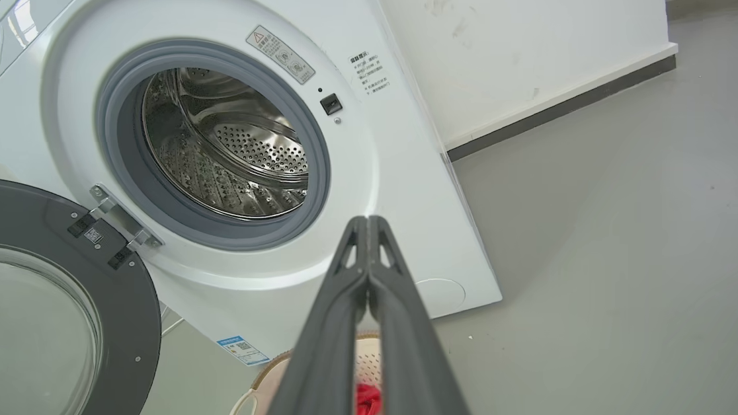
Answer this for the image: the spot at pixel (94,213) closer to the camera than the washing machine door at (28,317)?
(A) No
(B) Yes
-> A
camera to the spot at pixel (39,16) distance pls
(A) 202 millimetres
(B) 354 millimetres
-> B
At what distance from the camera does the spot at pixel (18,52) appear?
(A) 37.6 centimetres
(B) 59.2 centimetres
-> A
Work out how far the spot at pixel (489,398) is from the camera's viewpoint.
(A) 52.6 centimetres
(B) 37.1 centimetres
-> A
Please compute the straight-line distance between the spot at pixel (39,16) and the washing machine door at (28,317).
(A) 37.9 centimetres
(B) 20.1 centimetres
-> A
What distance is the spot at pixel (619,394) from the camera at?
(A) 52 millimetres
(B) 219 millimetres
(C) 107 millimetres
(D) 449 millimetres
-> D
